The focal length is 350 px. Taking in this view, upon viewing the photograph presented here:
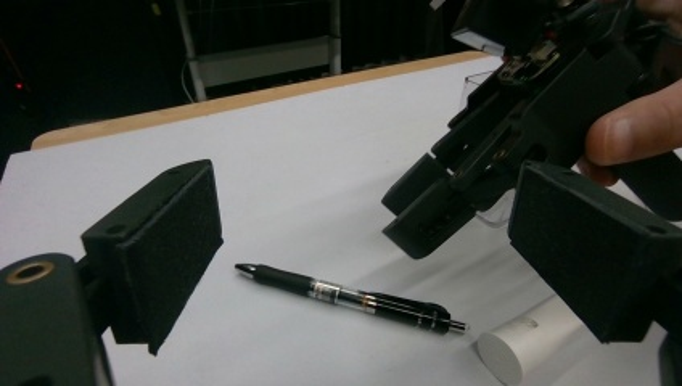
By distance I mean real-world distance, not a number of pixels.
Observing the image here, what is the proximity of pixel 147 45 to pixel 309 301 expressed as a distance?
1.831 meters

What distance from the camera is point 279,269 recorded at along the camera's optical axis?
0.763ft

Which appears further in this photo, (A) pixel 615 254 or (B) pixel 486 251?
(B) pixel 486 251

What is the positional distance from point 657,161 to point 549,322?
0.309 ft

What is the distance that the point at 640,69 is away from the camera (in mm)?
129

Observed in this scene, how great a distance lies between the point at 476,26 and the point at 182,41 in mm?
1807

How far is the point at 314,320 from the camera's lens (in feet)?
0.695

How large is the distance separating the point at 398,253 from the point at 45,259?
0.715ft

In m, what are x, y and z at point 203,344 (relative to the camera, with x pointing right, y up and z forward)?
(-0.079, -0.087, 0.199)

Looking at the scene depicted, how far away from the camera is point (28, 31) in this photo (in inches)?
59.28

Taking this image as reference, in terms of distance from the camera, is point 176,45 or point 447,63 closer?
point 447,63

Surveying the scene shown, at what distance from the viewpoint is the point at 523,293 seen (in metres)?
0.227

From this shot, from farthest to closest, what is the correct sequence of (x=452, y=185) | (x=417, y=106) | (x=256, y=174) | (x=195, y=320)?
1. (x=417, y=106)
2. (x=256, y=174)
3. (x=195, y=320)
4. (x=452, y=185)

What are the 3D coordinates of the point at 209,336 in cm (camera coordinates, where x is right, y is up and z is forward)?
(-7.7, -8.4, 20.3)

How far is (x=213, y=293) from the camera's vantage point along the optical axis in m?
0.227

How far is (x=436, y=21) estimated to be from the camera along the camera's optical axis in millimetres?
1532

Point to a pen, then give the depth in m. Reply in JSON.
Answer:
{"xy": [401, 307], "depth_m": 0.209}

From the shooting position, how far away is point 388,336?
0.203 meters
